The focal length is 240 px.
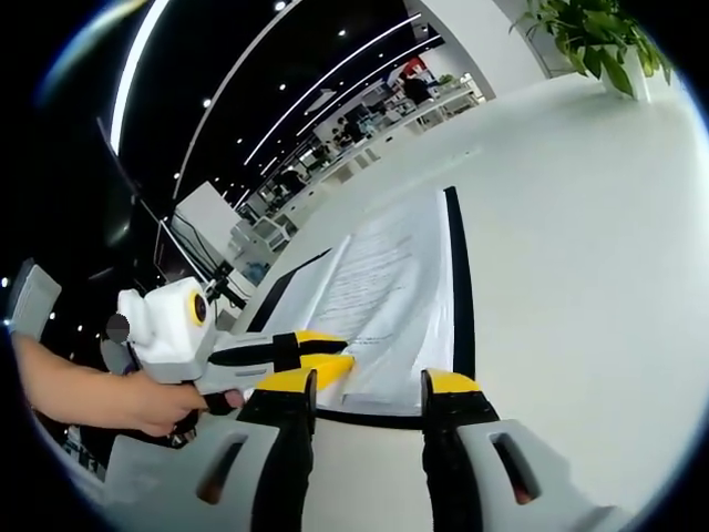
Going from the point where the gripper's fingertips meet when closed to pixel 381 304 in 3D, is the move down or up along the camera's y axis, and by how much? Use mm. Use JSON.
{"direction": "up", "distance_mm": 30}

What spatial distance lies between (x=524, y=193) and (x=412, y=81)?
461.6 centimetres

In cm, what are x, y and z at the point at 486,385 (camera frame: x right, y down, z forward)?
(7.4, 6.8, 11.4)

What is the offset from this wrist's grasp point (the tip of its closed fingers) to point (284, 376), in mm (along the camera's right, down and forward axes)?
(-41, -13, -29)

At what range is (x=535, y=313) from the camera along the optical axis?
0.122 m

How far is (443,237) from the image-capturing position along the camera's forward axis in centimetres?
24.2

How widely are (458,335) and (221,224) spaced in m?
4.843

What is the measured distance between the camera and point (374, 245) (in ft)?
1.070

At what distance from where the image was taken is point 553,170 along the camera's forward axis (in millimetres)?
191

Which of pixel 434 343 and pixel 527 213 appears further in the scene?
pixel 527 213

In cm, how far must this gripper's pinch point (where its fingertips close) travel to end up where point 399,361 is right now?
3.9

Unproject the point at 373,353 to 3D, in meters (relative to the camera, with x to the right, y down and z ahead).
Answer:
(0.008, 0.066, 0.182)

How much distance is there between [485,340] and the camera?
13.7 cm

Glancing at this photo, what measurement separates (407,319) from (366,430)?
0.094 m

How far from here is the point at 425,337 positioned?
0.158 meters

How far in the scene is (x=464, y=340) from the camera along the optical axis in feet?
0.477

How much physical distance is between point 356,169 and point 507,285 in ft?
11.401

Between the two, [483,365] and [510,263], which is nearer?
[483,365]

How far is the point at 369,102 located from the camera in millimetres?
4090

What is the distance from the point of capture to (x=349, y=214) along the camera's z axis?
0.590m

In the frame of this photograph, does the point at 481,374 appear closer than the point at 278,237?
Yes

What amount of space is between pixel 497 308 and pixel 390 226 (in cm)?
22.3

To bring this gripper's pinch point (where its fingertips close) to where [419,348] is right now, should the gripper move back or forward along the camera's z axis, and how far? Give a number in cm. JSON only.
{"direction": "forward", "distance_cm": 3.0}

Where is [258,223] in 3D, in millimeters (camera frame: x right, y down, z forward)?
(-1594, -726, 3233)

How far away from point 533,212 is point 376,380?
0.210m

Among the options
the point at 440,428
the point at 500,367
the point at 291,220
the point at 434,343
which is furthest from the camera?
the point at 291,220

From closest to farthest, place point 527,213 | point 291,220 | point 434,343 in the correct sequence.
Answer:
point 434,343
point 527,213
point 291,220
